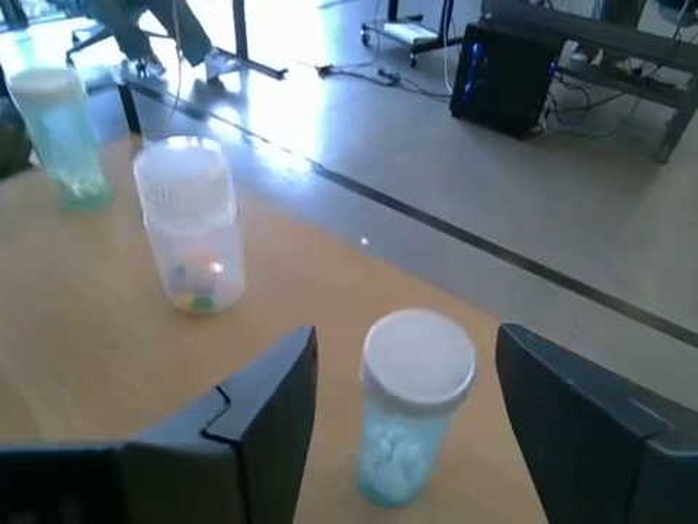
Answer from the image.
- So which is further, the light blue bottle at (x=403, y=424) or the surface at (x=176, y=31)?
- The more distant is the surface at (x=176, y=31).
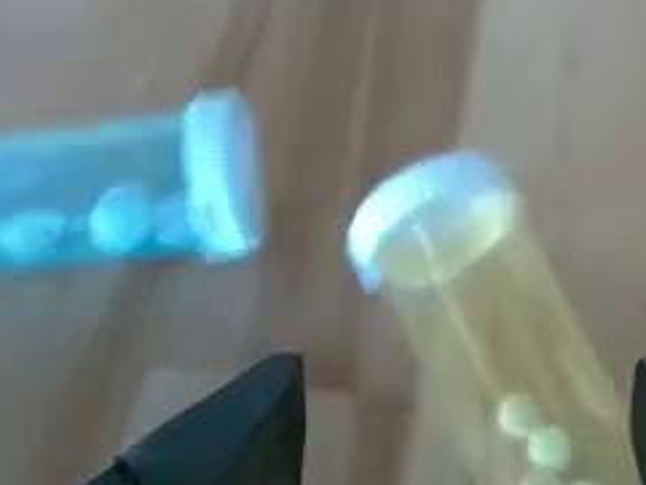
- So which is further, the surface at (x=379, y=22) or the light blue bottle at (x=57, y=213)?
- The more distant is the surface at (x=379, y=22).
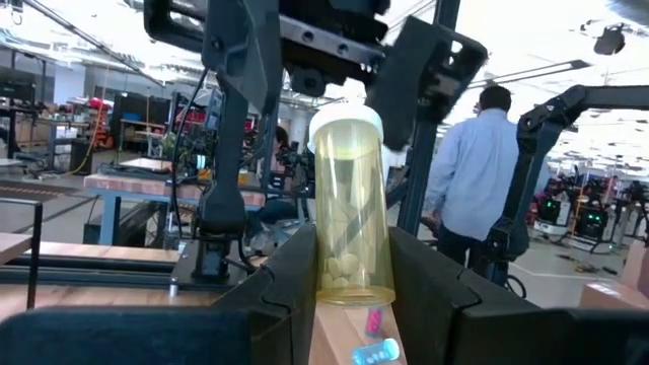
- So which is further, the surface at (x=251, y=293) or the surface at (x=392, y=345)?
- The more distant is the surface at (x=392, y=345).
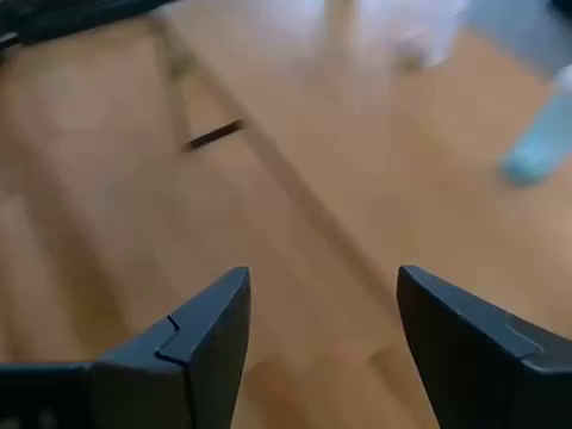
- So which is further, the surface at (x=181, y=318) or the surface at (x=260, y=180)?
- The more distant is the surface at (x=260, y=180).
